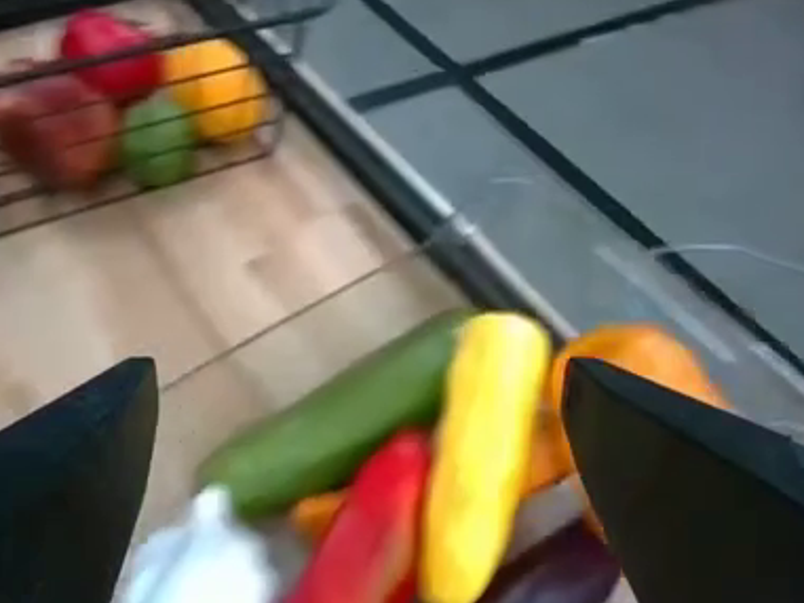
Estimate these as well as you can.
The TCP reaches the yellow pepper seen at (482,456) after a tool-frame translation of 5 cm right, 10 cm down and 13 cm forward.
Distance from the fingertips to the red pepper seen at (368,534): 17 cm.
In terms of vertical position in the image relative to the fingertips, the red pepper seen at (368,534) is further down.
